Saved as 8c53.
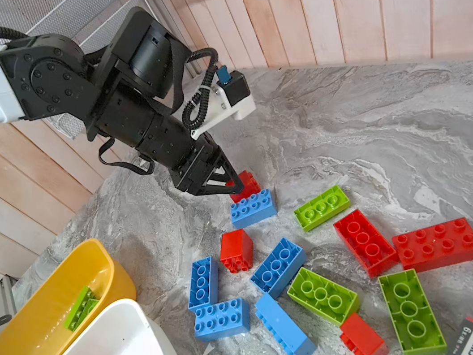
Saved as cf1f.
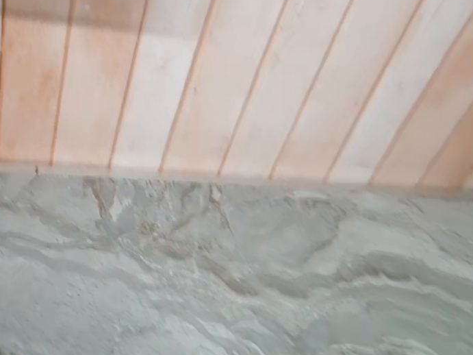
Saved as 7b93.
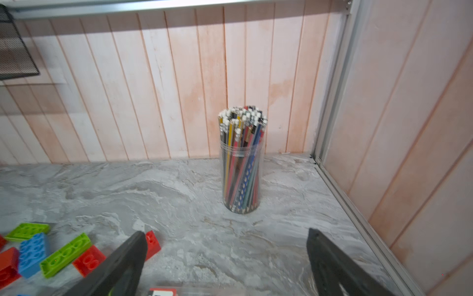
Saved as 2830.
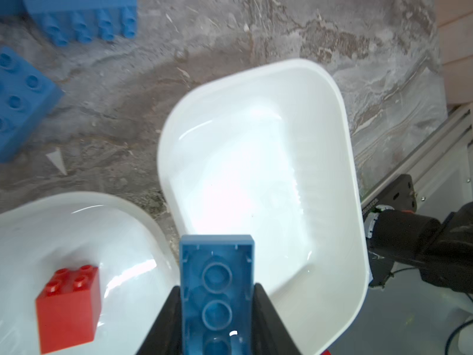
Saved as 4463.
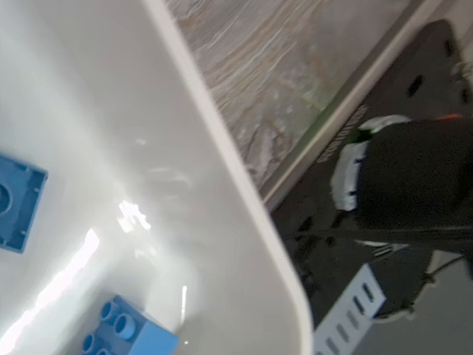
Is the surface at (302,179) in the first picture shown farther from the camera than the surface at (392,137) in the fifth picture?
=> Yep.
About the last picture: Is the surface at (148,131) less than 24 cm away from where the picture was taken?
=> Yep.
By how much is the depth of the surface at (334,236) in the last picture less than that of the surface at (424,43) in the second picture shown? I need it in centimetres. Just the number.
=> 35.7
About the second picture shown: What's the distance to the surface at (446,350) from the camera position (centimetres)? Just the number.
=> 50.9
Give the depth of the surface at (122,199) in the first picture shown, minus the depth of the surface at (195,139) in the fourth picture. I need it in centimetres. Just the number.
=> 47.7
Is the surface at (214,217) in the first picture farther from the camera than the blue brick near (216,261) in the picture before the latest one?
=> Yep.
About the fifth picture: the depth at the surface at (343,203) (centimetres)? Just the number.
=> 24.9
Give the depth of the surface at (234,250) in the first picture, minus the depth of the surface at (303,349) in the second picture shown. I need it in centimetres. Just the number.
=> -6.7
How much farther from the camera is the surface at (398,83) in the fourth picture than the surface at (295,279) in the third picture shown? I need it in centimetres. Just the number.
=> 8.2
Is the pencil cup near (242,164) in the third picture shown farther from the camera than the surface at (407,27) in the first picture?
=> Nope.
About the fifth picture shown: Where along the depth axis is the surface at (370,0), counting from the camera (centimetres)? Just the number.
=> 27.1
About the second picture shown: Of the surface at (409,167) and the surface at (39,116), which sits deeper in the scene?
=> surface at (409,167)
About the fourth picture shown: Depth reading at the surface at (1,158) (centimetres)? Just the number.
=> 11.9
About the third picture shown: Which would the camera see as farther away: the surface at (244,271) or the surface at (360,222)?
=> surface at (360,222)
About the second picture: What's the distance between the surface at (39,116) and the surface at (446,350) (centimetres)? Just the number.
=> 43.4
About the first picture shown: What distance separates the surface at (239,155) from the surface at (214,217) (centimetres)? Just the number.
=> 12.7
